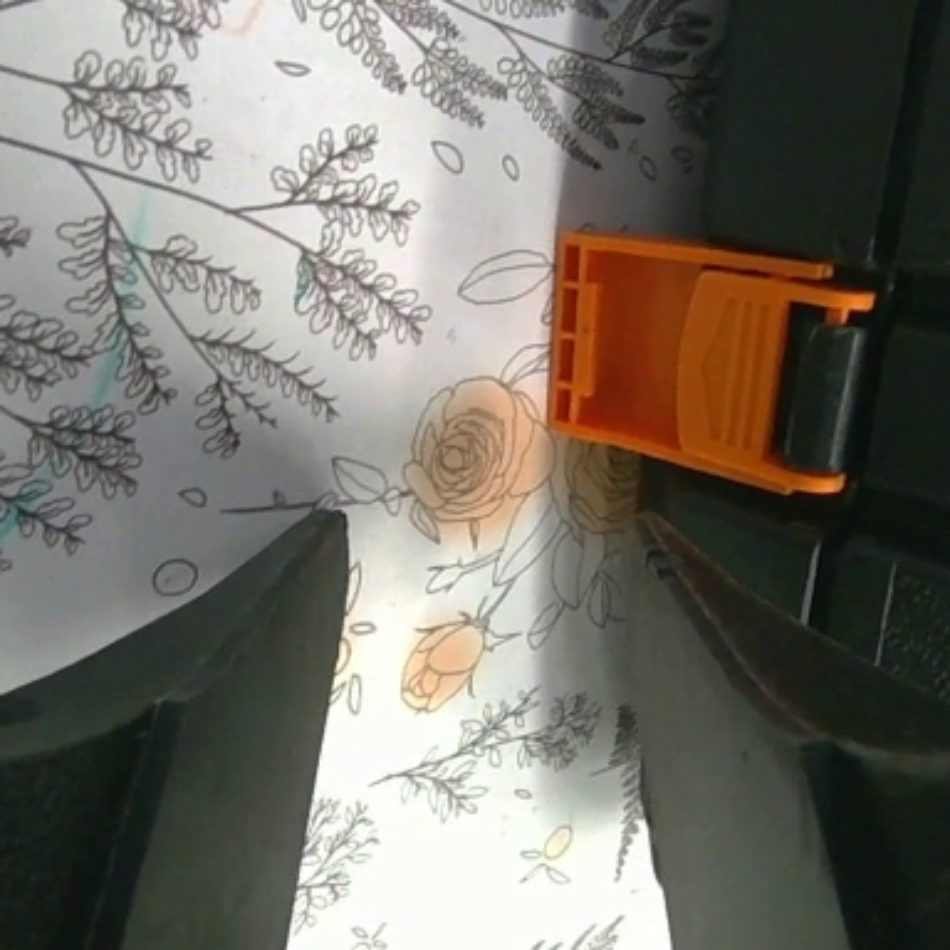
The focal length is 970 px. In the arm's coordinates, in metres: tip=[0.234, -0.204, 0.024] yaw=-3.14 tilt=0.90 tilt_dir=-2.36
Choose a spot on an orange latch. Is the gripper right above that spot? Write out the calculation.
Orange latch: at (671, 330)
Where the gripper would land: (415, 501)
Gap right in the image ≈ 0.038 m
Gap up in the image ≈ 0.028 m
Image right, in the arm's axes = (cos(yaw), sin(yaw)) = (cos(-3.14), sin(-3.14)) = (-1.000, -0.002)
Image up, in the arm's axes = (-sin(yaw), cos(yaw)) = (0.002, -1.000)
Move = gap right * image right + gap up * image up = 0.038 * (-1.000, -0.002) + 0.028 * (0.002, -1.000) = (-0.038, -0.028) m
Target = tip + move = (0.234, -0.204) + (-0.038, -0.028) = (0.196, -0.232) m
Distance to move = sqrt((-0.038)^2 + (-0.028)^2) = 0.047 m
Lined up (within 0.02 m)? 0.047 >= 0.02, so no
